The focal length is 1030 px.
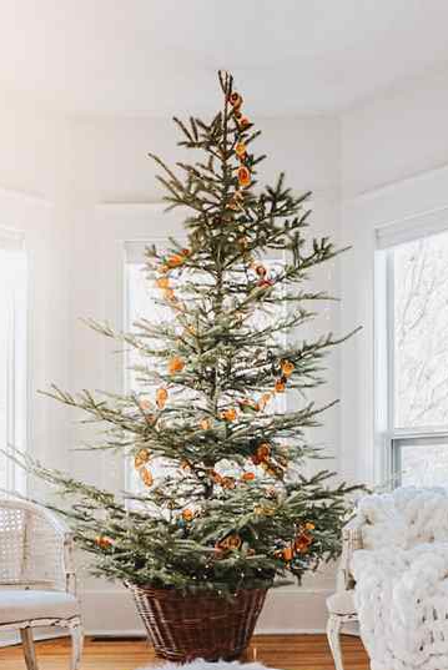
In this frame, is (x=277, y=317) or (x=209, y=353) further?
(x=277, y=317)

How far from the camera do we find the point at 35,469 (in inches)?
174

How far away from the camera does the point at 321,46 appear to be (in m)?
4.97

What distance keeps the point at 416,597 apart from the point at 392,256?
2.29 meters

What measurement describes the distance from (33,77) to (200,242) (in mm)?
1461

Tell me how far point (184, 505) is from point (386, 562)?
934mm

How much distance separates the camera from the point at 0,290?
5495 mm

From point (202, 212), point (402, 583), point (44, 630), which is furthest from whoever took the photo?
point (44, 630)

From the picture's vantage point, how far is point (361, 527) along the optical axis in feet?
13.8

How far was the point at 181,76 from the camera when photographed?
526 cm

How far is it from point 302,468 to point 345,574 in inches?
57.8

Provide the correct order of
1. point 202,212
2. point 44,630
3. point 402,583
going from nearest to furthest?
point 402,583 < point 202,212 < point 44,630

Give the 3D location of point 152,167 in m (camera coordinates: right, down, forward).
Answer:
(-0.39, -0.92, 5.73)

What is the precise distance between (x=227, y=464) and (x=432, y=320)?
1286 mm

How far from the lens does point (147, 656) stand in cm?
478

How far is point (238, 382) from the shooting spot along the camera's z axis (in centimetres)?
446

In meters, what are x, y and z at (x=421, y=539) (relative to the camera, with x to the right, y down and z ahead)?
(0.82, 0.85, 4.27)

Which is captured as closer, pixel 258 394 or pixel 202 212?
pixel 202 212

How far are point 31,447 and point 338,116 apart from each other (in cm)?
246

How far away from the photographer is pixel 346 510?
14.4 feet

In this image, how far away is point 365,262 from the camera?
5.54 metres

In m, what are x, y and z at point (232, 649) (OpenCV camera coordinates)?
(0.04, 1.32, 4.28)

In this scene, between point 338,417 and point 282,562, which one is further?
point 338,417
